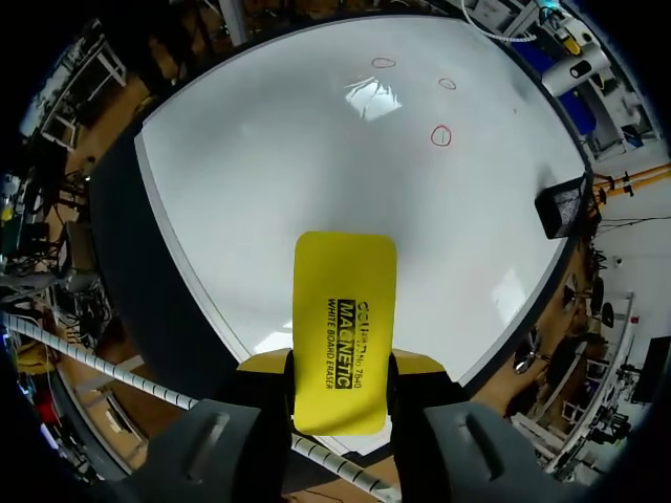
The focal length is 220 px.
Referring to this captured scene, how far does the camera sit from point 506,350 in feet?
0.752

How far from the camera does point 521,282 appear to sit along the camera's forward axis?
23.3 cm

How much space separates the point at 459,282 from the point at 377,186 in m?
0.140

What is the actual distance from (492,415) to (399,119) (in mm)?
285

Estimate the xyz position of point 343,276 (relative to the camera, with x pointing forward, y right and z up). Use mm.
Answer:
(93, 1, -8)

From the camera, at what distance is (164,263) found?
19.6cm

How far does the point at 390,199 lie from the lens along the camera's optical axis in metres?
0.219

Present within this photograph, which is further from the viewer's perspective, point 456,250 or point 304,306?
point 456,250

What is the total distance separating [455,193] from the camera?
0.227 meters

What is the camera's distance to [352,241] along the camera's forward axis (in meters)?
0.096

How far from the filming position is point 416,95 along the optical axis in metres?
0.232

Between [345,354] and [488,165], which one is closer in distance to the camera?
[345,354]

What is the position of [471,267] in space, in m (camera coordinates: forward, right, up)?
(0.224, 0.151, -0.013)

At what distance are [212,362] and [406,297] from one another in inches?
8.88

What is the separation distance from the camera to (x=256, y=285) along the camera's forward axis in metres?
0.203

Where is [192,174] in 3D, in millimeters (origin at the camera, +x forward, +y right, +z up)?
(202, -173, 96)

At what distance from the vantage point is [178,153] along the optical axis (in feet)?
0.660

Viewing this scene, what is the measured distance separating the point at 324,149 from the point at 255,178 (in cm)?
7.9

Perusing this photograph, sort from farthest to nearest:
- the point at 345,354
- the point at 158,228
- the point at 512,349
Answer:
the point at 512,349 > the point at 158,228 > the point at 345,354

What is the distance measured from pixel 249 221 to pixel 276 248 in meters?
0.040

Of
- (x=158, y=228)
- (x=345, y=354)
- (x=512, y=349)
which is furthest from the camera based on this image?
(x=512, y=349)

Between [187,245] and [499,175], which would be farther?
[499,175]

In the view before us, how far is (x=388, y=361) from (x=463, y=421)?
48mm
